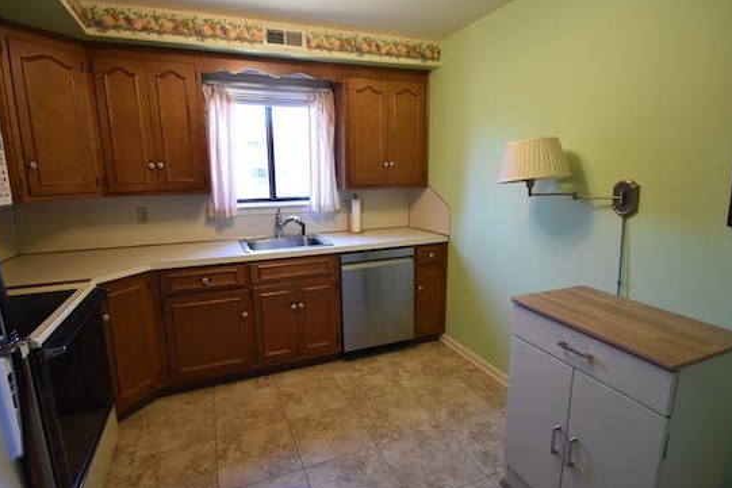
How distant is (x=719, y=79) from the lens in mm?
1410

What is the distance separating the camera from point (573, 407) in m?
1.37

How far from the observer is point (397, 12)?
2372 mm

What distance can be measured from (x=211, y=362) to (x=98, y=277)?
91 centimetres

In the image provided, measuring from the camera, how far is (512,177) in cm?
195

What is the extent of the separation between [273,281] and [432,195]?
4.92 ft

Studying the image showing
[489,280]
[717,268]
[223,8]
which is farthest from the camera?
[489,280]

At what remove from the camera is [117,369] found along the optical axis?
2072 millimetres

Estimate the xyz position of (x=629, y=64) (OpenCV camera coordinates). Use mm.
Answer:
(1157, -792, 1694)

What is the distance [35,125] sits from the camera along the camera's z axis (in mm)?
2014

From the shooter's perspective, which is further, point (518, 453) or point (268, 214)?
point (268, 214)

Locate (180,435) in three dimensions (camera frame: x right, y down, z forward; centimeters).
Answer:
(-102, 105, 205)

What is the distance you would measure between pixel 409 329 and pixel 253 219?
1.52m

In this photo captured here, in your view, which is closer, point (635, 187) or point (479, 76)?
point (635, 187)

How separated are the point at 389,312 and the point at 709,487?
1917 mm

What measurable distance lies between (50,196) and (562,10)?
2.96m

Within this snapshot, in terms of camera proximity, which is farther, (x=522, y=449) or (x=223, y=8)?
(x=223, y=8)

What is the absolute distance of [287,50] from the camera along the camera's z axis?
249 centimetres

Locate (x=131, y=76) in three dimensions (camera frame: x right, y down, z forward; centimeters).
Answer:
(-145, -104, 230)

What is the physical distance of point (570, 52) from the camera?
1.95 metres

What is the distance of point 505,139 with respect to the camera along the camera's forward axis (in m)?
2.39

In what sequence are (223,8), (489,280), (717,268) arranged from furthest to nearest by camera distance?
(489,280), (223,8), (717,268)

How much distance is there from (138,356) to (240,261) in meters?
0.80
